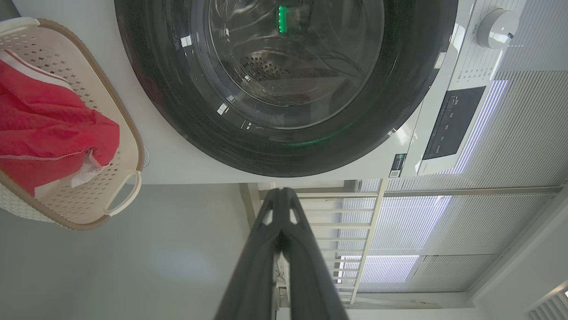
The distance from the camera to pixel (191, 178) is 52.1 cm.
When pixel (221, 116) and pixel (151, 40) are compared by distance to the camera, the closer is pixel (151, 40).
The picture puts pixel (393, 24) at a depth of 30.4 cm.
The camera sees pixel (63, 61) at a depth of 34.2 cm.
